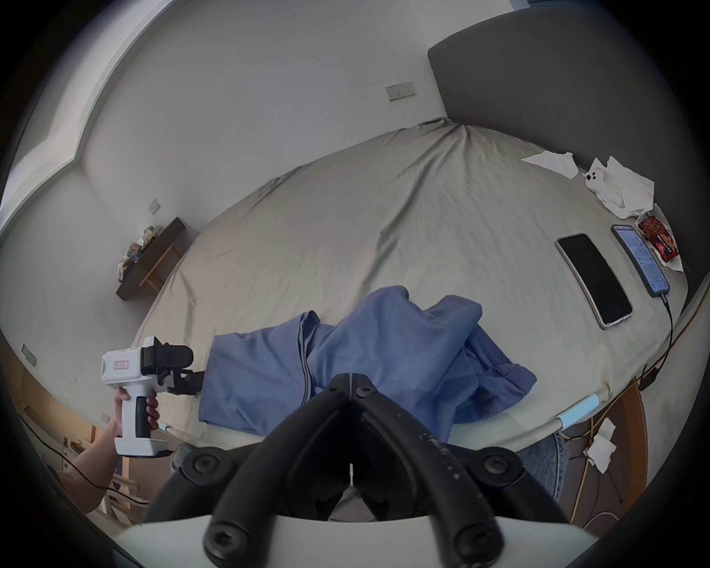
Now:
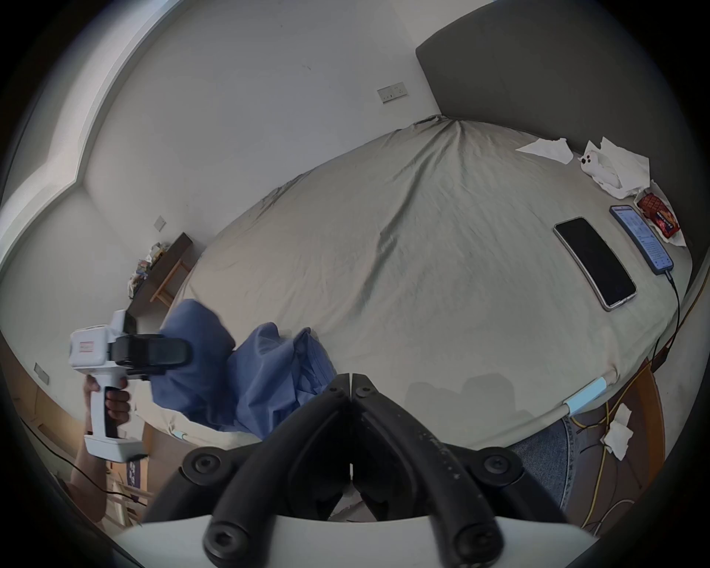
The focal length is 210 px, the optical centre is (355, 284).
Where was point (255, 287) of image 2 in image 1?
[247, 278]
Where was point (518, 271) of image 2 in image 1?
[519, 283]
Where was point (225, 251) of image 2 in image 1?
[218, 238]
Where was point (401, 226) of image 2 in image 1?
[402, 227]
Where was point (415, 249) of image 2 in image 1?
[416, 252]
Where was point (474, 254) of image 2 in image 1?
[476, 262]
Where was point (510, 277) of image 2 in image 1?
[511, 288]
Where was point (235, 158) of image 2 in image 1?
[235, 144]
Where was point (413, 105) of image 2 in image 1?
[420, 105]
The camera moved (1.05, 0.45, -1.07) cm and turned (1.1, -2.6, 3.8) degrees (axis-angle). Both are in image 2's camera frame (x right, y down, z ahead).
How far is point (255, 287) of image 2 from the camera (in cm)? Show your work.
Same point in image 1: (247, 278)
Lens distortion: too large to triangulate
Depth ≈ 50.4 cm
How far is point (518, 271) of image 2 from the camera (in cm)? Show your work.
Same point in image 1: (519, 283)
Lens distortion: too large to triangulate
Depth ≈ 21.9 cm
